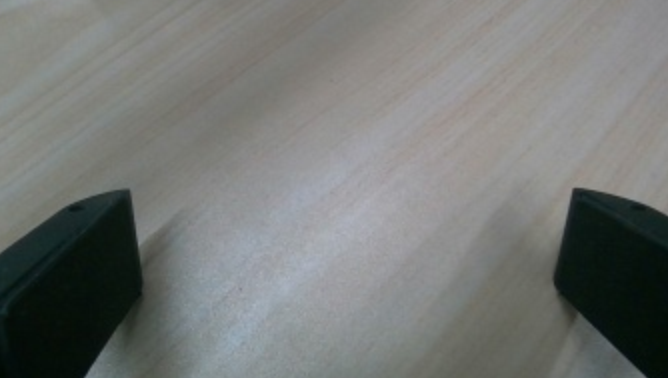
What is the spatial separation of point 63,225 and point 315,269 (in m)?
0.062

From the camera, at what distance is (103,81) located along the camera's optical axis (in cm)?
13.3

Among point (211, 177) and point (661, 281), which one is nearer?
point (661, 281)

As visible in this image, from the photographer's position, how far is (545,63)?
150mm

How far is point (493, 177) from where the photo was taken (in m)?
0.129

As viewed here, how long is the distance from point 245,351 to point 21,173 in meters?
0.084

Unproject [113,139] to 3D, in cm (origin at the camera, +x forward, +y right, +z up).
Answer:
(12.6, -6.7, 1.5)

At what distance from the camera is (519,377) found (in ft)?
0.346

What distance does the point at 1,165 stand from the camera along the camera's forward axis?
120mm

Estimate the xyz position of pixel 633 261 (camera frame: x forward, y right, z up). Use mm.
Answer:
(77, 50, -12)

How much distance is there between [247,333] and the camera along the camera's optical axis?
0.347ft

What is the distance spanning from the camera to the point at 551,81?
5.79 inches

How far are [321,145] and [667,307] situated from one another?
0.284ft

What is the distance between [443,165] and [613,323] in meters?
0.059

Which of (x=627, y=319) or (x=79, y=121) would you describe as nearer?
(x=627, y=319)

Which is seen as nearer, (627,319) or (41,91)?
(627,319)

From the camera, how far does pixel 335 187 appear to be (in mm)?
125

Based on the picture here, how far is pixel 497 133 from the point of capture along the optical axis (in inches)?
5.35

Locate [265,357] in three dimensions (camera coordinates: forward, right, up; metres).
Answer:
(0.104, -0.017, -0.040)

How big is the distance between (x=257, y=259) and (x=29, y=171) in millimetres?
72

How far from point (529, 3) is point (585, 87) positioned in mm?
40
